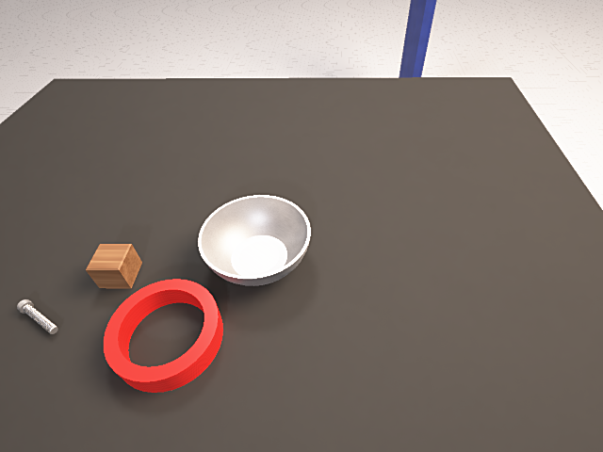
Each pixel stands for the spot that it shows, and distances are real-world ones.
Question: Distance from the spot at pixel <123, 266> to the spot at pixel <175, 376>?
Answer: around 5.2 inches

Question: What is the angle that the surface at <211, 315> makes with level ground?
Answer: around 0 degrees

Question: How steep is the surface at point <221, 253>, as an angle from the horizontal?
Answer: around 45 degrees

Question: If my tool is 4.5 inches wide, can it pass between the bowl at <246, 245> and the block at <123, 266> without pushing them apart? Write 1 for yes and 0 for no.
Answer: 0

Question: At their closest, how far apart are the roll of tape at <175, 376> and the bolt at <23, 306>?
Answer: around 2.4 inches

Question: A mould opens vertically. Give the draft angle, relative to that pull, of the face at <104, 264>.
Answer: around 88 degrees

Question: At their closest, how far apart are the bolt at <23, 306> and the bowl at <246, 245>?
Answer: around 6.0 inches

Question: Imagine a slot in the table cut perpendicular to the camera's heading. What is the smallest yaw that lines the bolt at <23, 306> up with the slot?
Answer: around 33 degrees

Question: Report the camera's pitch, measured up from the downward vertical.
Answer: around 43 degrees

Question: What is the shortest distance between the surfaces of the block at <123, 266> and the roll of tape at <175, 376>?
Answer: around 1.1 inches

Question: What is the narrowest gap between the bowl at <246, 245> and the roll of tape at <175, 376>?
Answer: around 0.7 inches

